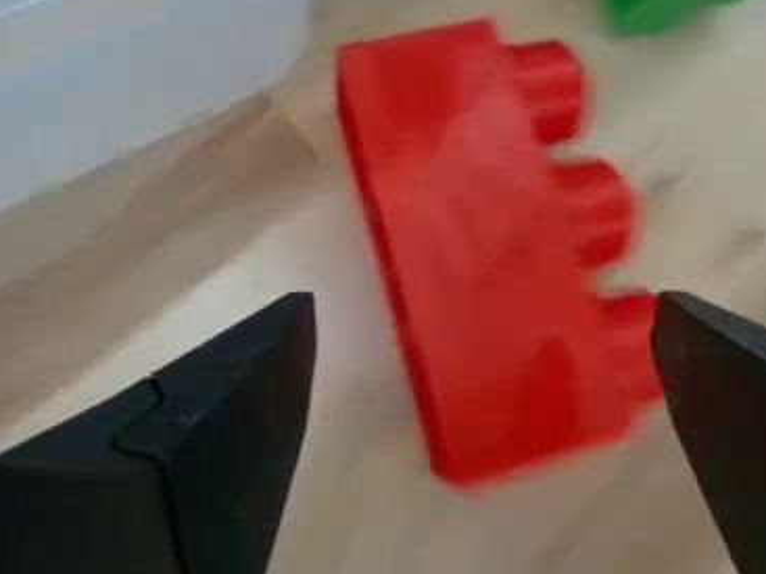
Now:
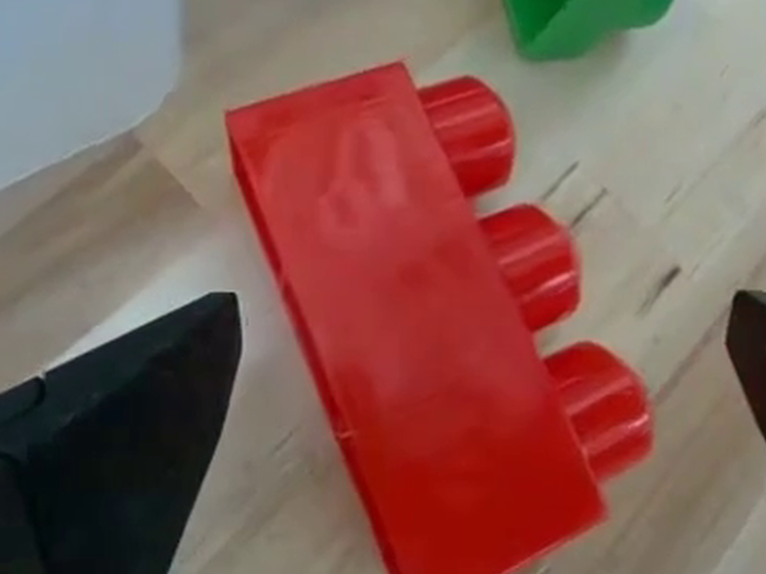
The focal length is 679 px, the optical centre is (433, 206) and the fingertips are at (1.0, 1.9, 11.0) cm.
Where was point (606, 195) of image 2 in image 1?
[691, 159]
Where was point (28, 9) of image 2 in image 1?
out of view
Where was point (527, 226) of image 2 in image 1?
[592, 175]
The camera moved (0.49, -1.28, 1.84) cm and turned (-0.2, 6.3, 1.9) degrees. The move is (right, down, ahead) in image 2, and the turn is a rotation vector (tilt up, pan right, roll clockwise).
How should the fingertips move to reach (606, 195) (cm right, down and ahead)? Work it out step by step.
Match in image 1: (691, 159)
Lens distortion: small
Corrected for the turn = (691, 159) rotated by (0.2, -6.3, -1.9) degrees = (607, 151)
Parallax in y = 151 - 195 = -44 px
Pixels from centre = 151 - 206 = -55 px
Depth = (focal length · move down - pixels from centre · move ahead) / parallax = (679 · (-1.28) - (-55) · 1.84) / (-44) = (-869.12 - (-101.2)) / (-44) = -767.92 / (-44) = 17.5 cm
Right of the camera = (x - centre x) · depth / focal length = (606 - 433) · 17.5 / 679 = 4.5 cm
Down from the camera = (y - centre y) · depth / focal length = (195 - 206) · 17.5 / 679 = -0.3 cm
From the fingertips = (right, down, depth) - fingertips = (4.5, -0.3, 17.5) - (1.0, 1.9, 11.0) = (3.5, -2.2, 6.5) cm
Between the fingers? no
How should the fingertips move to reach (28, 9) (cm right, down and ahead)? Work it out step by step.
Match in image 1: out of view, so can't triangulate
Depth by eye ≈ 10.5 cm
Right of the camera = (x - centre x) · depth / focal length = (28 - 433) · 10.5 / 679 = -6.3 cm
Down from the camera = (y - centre y) · depth / focal length = (9 - 206) · 10.5 / 679 = -3.0 cm
From the fingertips = (right, down, depth) - fingertips = (-6.3, -3.0, 10.5) - (1.0, 1.9, 11.0) = (-7.3, -4.9, -0.5) cm
Between the fingers? no
